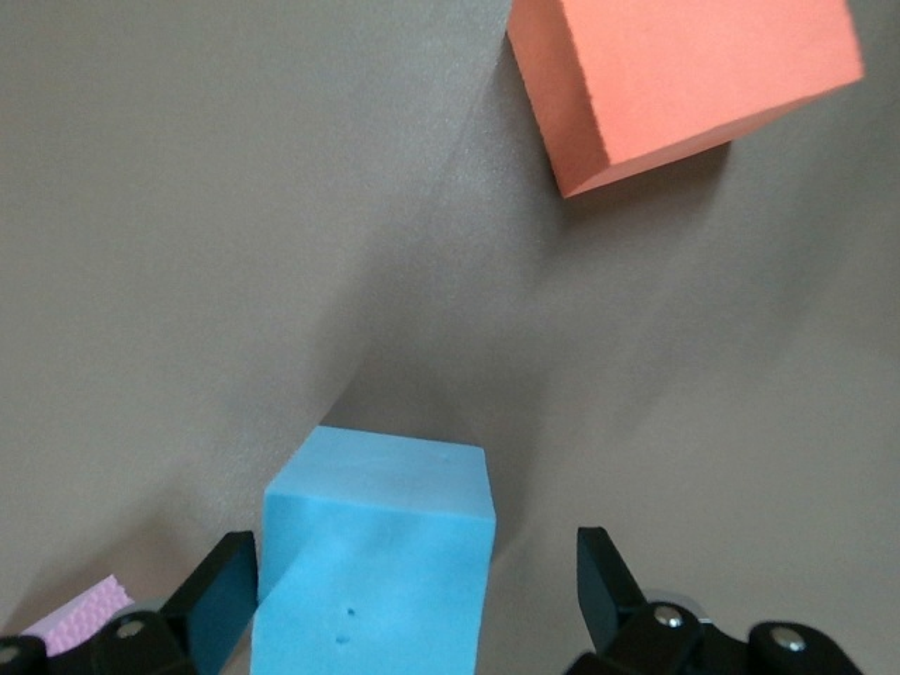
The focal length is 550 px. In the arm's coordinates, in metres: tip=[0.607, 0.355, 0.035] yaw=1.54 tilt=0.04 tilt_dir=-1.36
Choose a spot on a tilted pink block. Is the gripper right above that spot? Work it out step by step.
Tilted pink block: at (78, 612)
Where the gripper would land: (417, 537)
Error right in the picture ≈ -0.120 m
Error up in the picture ≈ -0.037 m
Picture right, in the arm's axes = (cos(yaw), sin(yaw)) = (cos(1.54), sin(1.54)) = (0.031, 1.000)
Picture up, in the arm's axes = (-sin(yaw), cos(yaw)) = (-1.000, 0.031)
Move = error right × picture right + error up × picture up = -0.120 × (0.031, 1.000) + (-0.037) × (-1.000, 0.031) = (0.033, -0.121) m
Goal = tip + move = (0.607, 0.355) + (0.033, -0.121) = (0.640, 0.234) m
Distance to move = √(0.033² + (-0.121)²) = 0.125 m
Lined up (within 0.02 m)? 0.125 ≥ 0.02, so no
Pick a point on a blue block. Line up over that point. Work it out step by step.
Blue block: at (378, 549)
Where the gripper would land: (417, 537)
Error right in the picture ≈ -0.007 m
Error up in the picture ≈ 0.009 m (measured parallel to the ground, though from here the point appears below the landing spot)
Picture right, in the arm's axes = (cos(yaw), sin(yaw)) = (cos(1.54), sin(1.54)) = (0.031, 1.000)
Picture up, in the arm's axes = (-sin(yaw), cos(yaw)) = (-1.000, 0.031)
Move = error right × picture right + error up × picture up = -0.007 × (0.031, 1.000) + 0.009 × (-1.000, 0.031) = (-0.009, -0.007) m
Goal = tip + move = (0.607, 0.355) + (-0.009, -0.007) = (0.598, 0.348) m
Distance to move = √((-0.009)² + (-0.007)²) = 0.011 m
Lined up to begin with (within 0.02 m)? 0.011 < 0.02, so yes
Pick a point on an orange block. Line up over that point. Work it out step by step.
Orange block: at (674, 85)
Where the gripper would land: (417, 537)
Error right in the picture ≈ 0.064 m
Error up in the picture ≈ 0.123 m
Picture right, in the arm's axes = (cos(yaw), sin(yaw)) = (cos(1.54), sin(1.54)) = (0.031, 1.000)
Picture up, in the arm's axes = (-sin(yaw), cos(yaw)) = (-1.000, 0.031)
Move = error right × picture right + error up × picture up = 0.064 × (0.031, 1.000) + 0.123 × (-1.000, 0.031) = (-0.121, 0.068) m
Goal = tip + move = (0.607, 0.355) + (-0.121, 0.068) = (0.486, 0.423) m
Distance to move = √((-0.121)² + 0.068²) = 0.139 m
Lined up to begin with (within 0.02 m)? 0.139 ≥ 0.02, so no
